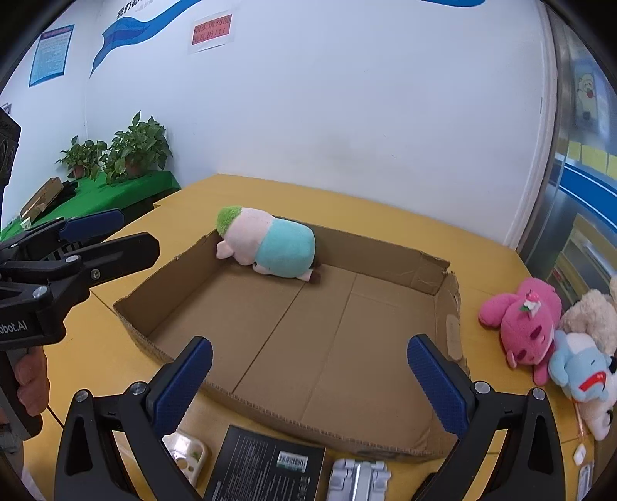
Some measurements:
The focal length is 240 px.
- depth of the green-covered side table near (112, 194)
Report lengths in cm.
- 80.4 cm.
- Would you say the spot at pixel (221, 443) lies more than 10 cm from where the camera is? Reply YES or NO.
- YES.
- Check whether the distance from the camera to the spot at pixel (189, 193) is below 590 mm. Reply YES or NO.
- NO.
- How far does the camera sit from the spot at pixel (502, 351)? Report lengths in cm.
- 32.3 cm.
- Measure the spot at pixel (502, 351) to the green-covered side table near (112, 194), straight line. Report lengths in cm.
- 148.1 cm.
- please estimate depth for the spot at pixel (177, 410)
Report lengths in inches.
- 2.7 in.
